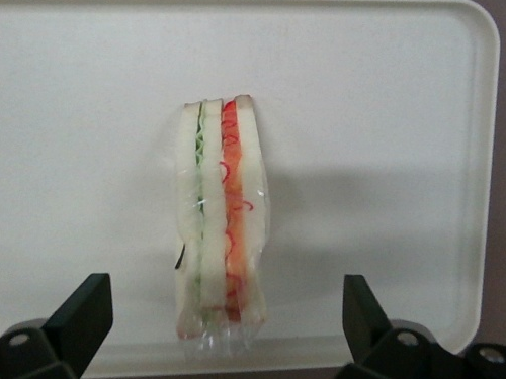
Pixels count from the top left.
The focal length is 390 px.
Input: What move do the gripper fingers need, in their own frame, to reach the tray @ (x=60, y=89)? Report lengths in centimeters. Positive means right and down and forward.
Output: [-12.2, -7.9, 11.5]
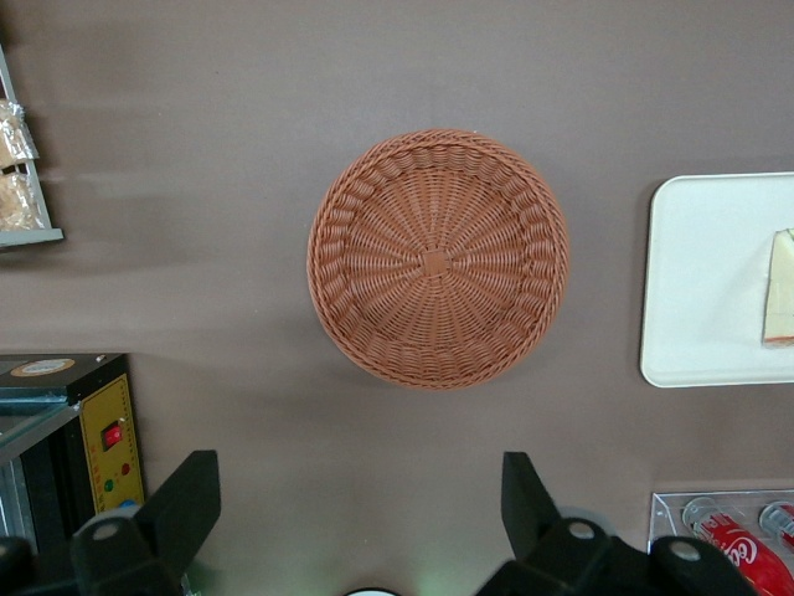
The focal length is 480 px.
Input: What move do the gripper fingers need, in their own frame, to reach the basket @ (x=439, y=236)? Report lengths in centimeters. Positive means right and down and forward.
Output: [6.1, -6.4, 42.7]
